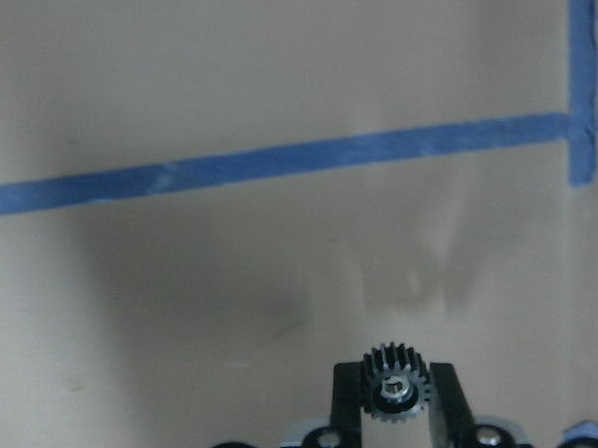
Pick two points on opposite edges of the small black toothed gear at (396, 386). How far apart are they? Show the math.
Actual span ≈ 2.2 cm
Edges: (396, 345), (396, 420)
Span in the image = 420 − 345 = 75 px
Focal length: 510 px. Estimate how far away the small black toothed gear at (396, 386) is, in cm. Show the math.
Depth = focal length × actual span ÷ span in the image = 510 × 2.2 ÷ 75 = 15.0 cm
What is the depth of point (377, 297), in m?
0.187
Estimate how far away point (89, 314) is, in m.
0.182
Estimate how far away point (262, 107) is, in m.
0.162
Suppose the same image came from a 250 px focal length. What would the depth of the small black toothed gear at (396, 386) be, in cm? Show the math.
Depth = focal length × actual span ÷ span in the image = 250 × 2.2 ÷ 75 = 7.3 cm
